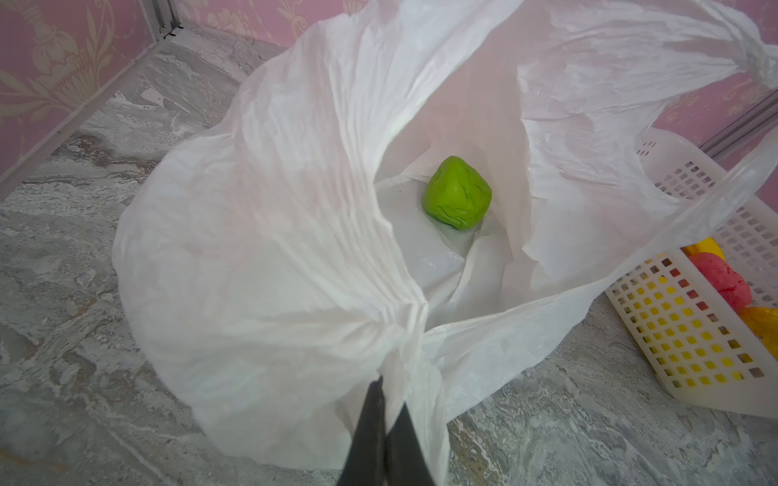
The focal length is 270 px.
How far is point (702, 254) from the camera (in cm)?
33.4
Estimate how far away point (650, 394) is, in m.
0.287
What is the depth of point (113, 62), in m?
0.402
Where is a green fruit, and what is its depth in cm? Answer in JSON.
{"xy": [458, 196], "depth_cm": 30.4}
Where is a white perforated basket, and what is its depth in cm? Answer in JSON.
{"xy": [674, 296], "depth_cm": 27.0}
